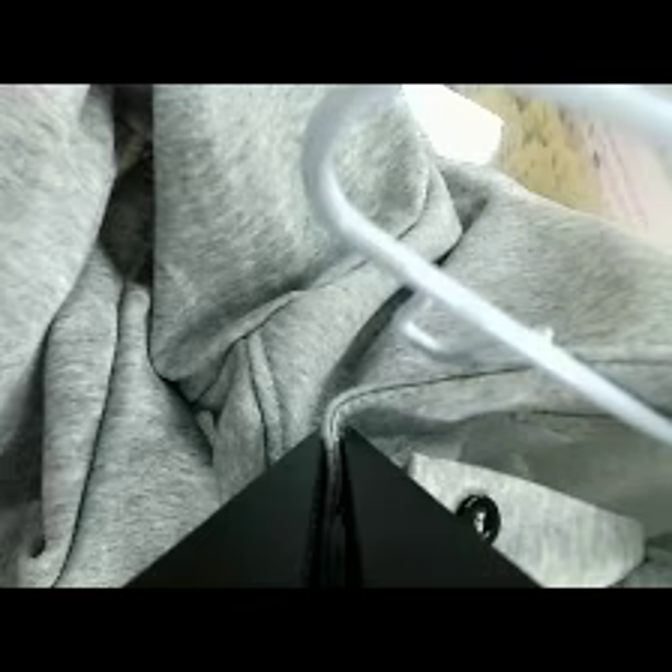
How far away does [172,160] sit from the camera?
0.705 ft

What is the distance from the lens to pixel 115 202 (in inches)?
9.12

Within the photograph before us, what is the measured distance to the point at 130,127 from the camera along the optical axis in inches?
8.49

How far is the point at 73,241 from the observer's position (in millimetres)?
182

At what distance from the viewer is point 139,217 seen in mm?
240

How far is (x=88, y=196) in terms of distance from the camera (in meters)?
0.181

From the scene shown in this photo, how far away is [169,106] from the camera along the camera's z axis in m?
0.204
